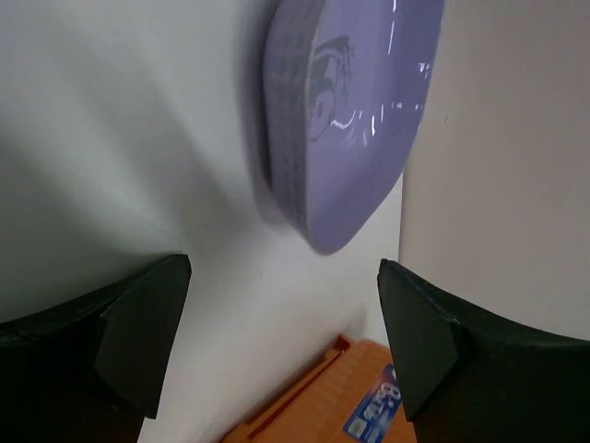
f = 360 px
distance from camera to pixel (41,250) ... 10.0 cm
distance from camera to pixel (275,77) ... 13.8 cm
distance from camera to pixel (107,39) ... 9.4 cm
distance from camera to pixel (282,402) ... 29.5 cm
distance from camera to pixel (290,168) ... 15.6 cm
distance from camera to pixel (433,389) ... 8.8 cm
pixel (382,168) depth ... 25.0 cm
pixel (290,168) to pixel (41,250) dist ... 9.4 cm
